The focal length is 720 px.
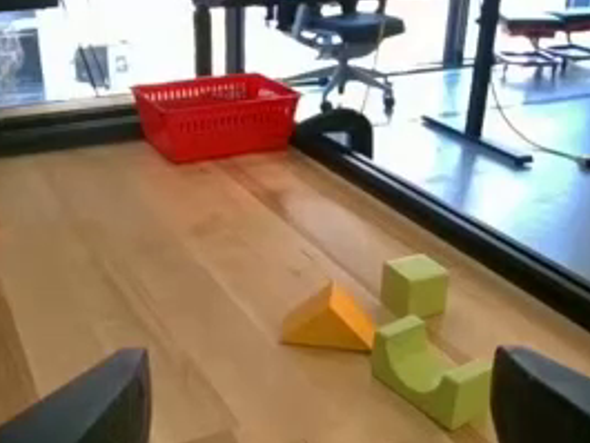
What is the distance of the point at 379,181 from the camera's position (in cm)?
65.0

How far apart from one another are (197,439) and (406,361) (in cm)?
12.0

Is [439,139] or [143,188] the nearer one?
[143,188]

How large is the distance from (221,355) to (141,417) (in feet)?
1.08

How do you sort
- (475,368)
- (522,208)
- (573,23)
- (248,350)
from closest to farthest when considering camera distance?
(475,368) → (248,350) → (522,208) → (573,23)

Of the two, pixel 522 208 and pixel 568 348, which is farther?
pixel 522 208

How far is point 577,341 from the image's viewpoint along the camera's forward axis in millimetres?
445

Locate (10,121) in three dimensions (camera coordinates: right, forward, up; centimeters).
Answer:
(-30.3, 75.2, 10.6)

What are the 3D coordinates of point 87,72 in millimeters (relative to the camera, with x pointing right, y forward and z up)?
(-1074, 3704, 768)

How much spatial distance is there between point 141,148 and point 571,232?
2.32 metres

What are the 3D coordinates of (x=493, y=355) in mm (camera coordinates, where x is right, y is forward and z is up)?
(117, 429, -80)

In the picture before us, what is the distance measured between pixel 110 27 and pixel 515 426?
388.9cm

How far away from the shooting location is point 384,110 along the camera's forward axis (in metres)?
4.04

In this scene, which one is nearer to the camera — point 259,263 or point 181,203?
point 259,263

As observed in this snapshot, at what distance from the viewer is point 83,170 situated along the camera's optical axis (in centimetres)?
68.8

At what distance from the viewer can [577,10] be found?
200.47 inches

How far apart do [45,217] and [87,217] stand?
35 millimetres

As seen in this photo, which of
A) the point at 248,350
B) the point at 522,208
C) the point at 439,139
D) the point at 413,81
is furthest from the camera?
the point at 413,81

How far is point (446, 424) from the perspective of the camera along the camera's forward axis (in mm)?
365

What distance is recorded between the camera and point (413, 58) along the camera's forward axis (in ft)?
15.55

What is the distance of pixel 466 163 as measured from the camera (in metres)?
3.40

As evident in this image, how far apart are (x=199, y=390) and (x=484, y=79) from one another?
3.43 metres

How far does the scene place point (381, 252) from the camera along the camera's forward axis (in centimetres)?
55.1
